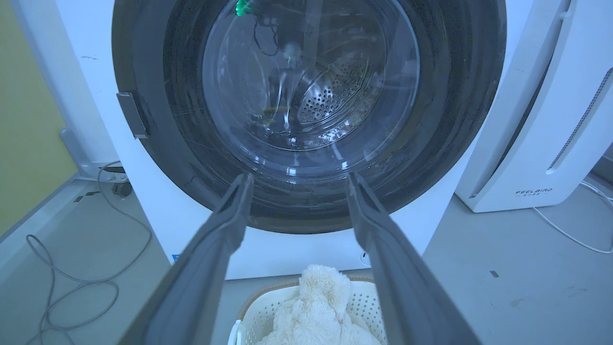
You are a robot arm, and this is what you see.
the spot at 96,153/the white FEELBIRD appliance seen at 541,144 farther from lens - the spot at 96,153
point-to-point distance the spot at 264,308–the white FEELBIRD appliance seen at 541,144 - 82.8 cm
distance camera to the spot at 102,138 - 89.2 cm
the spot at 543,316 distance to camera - 51.6 cm
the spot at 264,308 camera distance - 42.8 cm
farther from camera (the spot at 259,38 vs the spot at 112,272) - the spot at 112,272
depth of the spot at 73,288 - 58.5 cm
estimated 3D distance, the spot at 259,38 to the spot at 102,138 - 92.6 cm
